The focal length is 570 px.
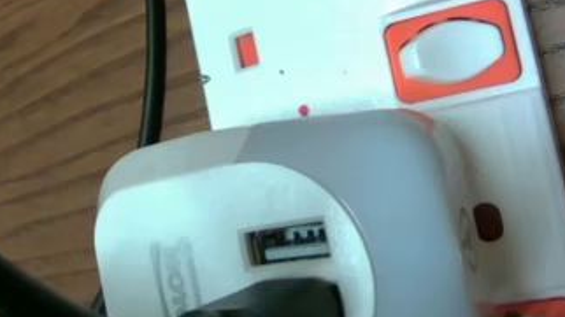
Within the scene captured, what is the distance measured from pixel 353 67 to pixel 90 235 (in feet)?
0.365

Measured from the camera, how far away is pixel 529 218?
0.350 ft

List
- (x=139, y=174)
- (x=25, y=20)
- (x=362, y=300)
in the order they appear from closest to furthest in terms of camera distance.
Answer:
(x=362, y=300) < (x=139, y=174) < (x=25, y=20)

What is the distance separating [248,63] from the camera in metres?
0.124

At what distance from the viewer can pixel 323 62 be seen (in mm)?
116

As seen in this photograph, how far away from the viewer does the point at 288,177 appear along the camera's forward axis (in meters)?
0.085

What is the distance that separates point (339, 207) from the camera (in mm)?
81

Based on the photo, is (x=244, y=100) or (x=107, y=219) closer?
(x=107, y=219)

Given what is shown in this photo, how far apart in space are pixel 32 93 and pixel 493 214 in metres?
0.152

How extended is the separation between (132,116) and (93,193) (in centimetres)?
3.0

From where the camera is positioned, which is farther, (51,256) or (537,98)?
(51,256)

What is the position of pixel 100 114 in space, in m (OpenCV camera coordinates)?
(-0.058, -0.014, 0.176)

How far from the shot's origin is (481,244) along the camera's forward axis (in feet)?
0.351

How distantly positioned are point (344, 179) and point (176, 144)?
0.035m

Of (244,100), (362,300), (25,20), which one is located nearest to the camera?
(362,300)

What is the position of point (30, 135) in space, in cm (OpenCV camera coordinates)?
(-8.9, -0.8, 19.1)

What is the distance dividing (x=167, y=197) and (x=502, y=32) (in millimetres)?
66

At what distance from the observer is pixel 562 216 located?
4.21 inches

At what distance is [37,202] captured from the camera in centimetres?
19.1

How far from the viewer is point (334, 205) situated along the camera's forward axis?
82 millimetres

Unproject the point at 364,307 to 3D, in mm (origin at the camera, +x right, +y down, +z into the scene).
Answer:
(11, 21, 81)

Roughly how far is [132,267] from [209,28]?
0.057m

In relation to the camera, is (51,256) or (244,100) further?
(51,256)
